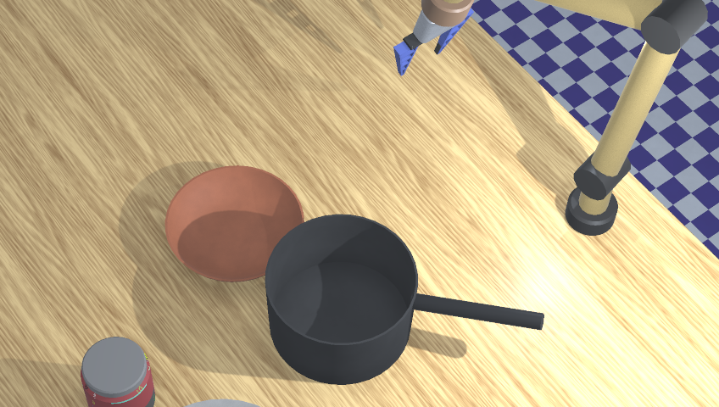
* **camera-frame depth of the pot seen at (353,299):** 2.02 meters
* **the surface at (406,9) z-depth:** 2.33 meters
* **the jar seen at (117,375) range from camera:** 1.84 meters
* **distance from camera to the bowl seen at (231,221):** 2.09 meters
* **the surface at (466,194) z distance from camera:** 2.13 meters
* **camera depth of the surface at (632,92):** 1.84 meters
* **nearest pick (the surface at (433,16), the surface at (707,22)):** the surface at (433,16)
